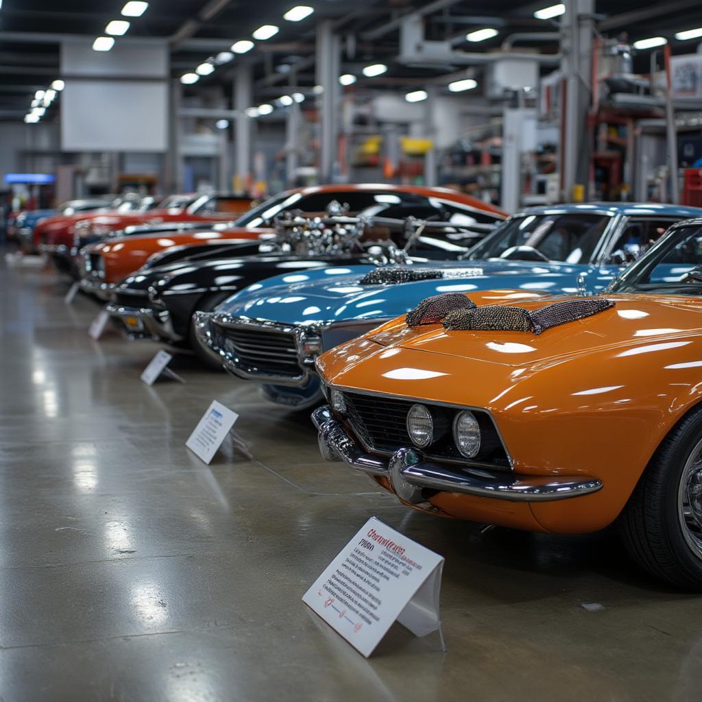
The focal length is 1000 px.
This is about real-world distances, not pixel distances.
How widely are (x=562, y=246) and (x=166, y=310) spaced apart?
3.01 meters

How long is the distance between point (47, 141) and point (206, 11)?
2892 centimetres

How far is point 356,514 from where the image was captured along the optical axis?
4.15 m

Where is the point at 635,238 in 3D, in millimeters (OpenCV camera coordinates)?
(1645, -649, 5812)

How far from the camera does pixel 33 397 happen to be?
22.8ft

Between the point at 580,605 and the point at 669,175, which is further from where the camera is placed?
the point at 669,175

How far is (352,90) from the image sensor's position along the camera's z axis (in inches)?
1260

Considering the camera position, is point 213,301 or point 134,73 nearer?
point 213,301

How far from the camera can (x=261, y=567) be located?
138 inches

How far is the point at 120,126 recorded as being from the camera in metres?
22.3

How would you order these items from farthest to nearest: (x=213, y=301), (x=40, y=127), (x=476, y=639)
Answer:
(x=40, y=127), (x=213, y=301), (x=476, y=639)

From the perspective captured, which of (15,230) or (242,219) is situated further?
(15,230)

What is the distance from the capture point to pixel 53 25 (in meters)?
21.5

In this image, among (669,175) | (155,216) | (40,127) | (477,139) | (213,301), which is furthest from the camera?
(40,127)

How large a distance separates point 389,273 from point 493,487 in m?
2.85

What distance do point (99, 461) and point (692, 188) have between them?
6.05 meters

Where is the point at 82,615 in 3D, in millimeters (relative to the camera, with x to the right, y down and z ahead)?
(-818, 808, 3061)

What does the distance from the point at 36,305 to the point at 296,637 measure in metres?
11.5

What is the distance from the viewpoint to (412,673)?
269 cm

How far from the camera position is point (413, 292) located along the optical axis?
5.31 meters

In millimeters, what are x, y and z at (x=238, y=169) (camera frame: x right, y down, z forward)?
(-3515, -5652, 31297)

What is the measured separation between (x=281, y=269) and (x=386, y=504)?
3.34 m

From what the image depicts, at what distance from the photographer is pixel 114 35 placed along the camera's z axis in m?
21.9
